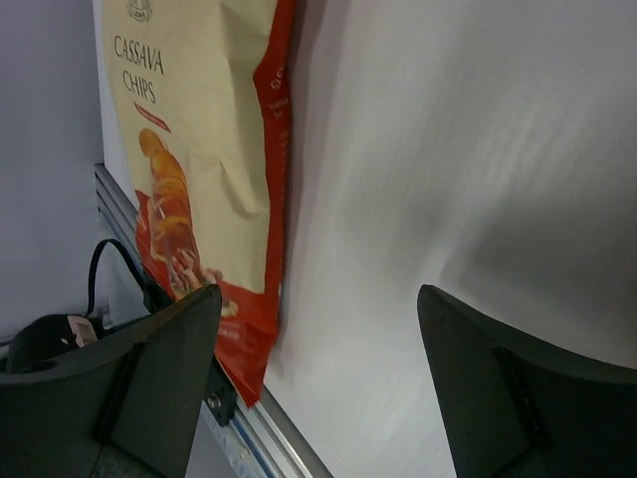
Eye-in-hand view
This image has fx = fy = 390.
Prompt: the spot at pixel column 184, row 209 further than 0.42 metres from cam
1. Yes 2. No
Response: 2.

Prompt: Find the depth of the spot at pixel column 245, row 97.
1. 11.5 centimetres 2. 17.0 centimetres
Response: 2.

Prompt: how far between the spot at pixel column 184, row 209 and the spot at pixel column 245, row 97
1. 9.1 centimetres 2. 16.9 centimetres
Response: 1.

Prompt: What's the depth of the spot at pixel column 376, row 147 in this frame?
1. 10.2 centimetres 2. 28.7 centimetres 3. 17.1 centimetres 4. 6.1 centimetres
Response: 3.

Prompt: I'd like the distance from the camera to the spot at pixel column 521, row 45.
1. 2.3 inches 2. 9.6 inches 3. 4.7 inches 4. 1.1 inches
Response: 3.

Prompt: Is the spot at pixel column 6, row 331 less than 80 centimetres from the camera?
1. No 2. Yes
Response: 2.

